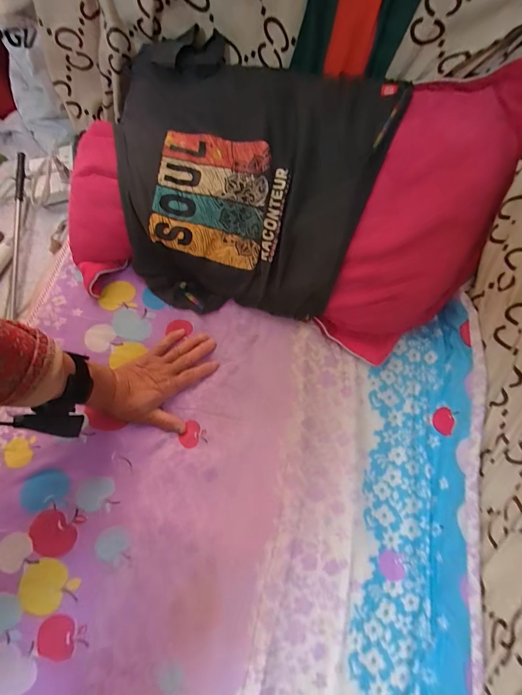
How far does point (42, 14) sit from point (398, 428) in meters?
0.854

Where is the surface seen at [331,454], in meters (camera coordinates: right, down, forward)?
(0.100, 0.152, 0.490)

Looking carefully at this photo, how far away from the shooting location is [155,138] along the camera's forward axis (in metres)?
0.551

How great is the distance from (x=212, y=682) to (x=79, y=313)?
53.4 centimetres

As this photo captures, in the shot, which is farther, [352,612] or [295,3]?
[295,3]

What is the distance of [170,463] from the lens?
49.0cm

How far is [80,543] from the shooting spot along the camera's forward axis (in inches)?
17.44

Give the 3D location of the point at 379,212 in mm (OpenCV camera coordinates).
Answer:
(165, -187, 480)

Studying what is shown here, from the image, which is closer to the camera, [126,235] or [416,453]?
[416,453]

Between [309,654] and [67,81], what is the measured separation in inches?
36.67

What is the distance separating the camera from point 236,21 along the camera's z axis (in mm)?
504

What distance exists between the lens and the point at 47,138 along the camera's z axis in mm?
684

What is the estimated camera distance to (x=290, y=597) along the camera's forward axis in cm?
42.6

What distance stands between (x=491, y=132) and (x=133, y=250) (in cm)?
54.1

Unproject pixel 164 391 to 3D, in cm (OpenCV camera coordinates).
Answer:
(-14.5, 6.6, 51.8)

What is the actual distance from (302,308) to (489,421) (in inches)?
11.31

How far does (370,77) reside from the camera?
0.513m

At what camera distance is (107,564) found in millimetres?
435

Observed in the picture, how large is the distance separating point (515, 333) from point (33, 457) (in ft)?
2.138

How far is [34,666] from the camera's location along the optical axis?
0.407 meters

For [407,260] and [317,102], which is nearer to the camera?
[407,260]
